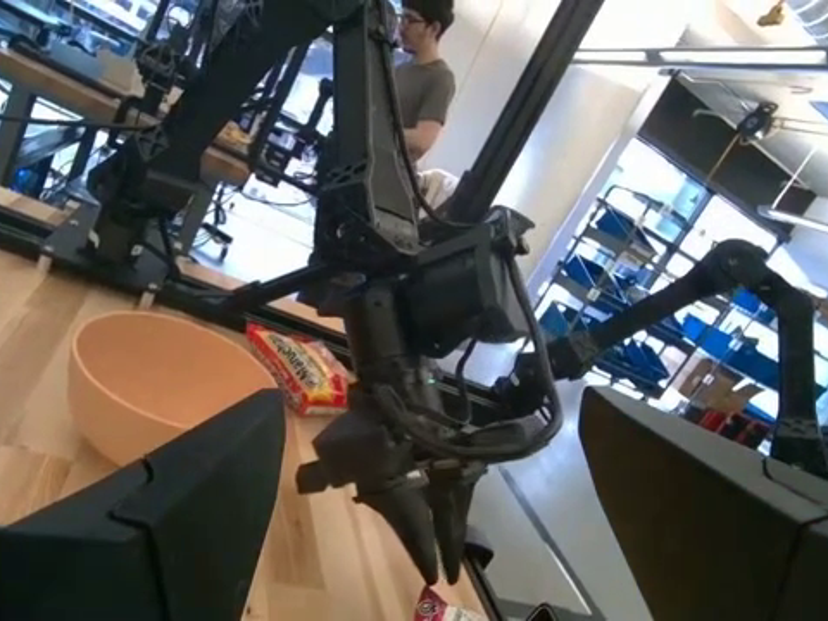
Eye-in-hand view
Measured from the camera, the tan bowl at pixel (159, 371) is 0.449 m away.
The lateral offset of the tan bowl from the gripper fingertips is 0.199 m to the left.
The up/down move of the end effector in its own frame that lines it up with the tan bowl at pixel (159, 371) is 0.140 m down.
